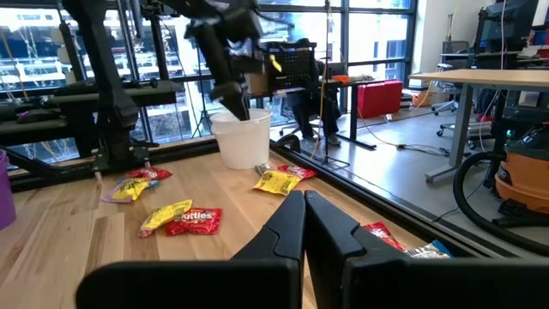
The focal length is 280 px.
Prompt: Once the picture is given a quarter turn to the left, is the red packet at 382,228 positioned higher or lower than the yellow candy packet at 163,215?
Response: higher

Prompt: Knock the yellow candy packet at 163,215 into the red packet at 382,228: which way does the red packet at 382,228 go on camera, right or left?
Response: right

